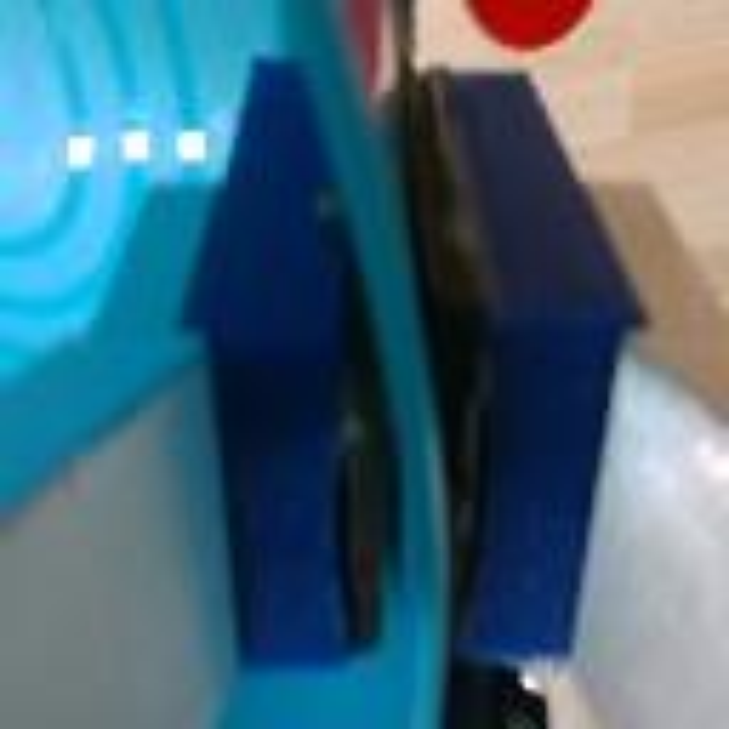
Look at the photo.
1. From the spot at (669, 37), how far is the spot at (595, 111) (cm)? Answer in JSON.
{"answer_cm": 4.9}
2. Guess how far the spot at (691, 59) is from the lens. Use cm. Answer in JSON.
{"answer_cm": 41.1}
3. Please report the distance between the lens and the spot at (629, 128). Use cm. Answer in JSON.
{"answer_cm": 43.2}
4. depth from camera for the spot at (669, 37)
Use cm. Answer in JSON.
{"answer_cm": 40.6}
